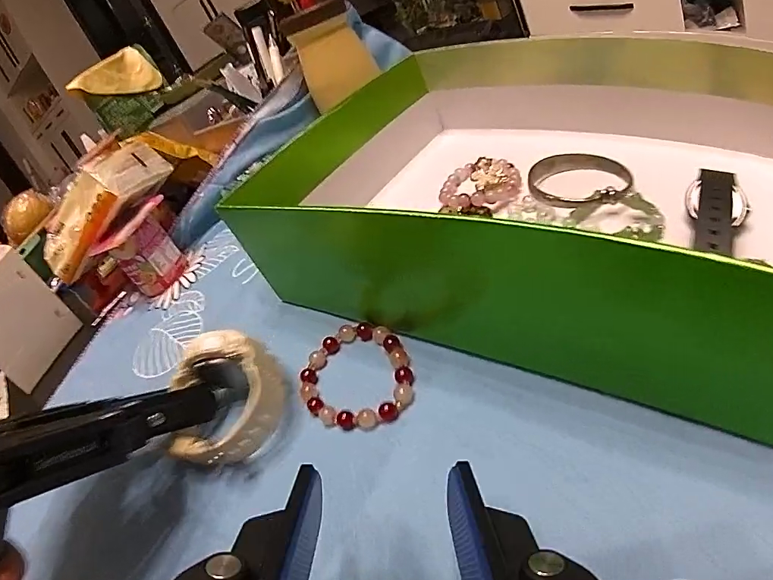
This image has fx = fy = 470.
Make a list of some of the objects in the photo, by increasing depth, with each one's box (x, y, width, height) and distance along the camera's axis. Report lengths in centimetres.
black wristwatch: [685, 169, 65, 88]; 15.6 cm
red beaded bracelet: [300, 322, 114, 109]; 18.8 cm
silver bangle: [527, 153, 106, 55]; 25.1 cm
pink beaded bracelet: [438, 156, 84, 57]; 25.5 cm

